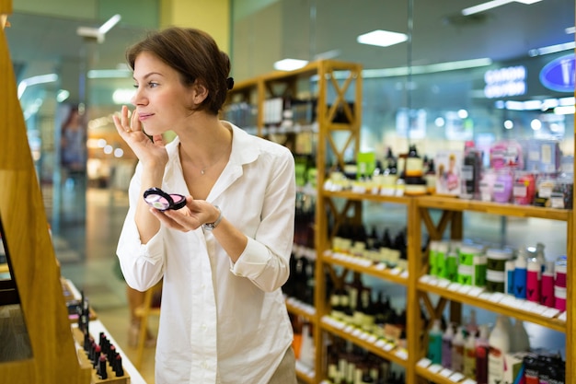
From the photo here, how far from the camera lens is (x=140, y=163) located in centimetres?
157

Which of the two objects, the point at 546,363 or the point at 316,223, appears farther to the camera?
the point at 316,223

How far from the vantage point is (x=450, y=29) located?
392 centimetres

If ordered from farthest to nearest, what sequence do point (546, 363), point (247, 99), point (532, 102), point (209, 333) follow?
point (247, 99) → point (532, 102) → point (546, 363) → point (209, 333)

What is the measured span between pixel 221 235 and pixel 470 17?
3.04 metres

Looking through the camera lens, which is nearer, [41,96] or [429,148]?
[429,148]

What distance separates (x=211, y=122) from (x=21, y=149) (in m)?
0.72

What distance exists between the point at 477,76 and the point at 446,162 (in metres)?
0.93

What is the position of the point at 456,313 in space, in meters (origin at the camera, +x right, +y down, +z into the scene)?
(1.06, 0.76, 3.57)

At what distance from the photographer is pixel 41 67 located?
6367 mm

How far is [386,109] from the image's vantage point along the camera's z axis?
4441mm

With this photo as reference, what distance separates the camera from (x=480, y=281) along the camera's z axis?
292 cm

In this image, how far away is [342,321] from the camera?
13.1 feet

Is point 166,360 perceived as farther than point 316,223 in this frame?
No

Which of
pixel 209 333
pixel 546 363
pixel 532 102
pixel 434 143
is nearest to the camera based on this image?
pixel 209 333

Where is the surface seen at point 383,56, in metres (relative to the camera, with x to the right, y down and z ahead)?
(0.74, -1.06, 4.44)

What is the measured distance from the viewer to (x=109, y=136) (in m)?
6.64

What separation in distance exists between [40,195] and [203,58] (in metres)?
0.66

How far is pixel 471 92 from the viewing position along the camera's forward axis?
3.77 meters

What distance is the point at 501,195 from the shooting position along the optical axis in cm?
278

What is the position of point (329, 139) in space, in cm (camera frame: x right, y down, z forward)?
(30, -38, 410)

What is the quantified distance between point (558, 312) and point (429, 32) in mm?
2337

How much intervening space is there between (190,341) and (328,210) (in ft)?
9.27
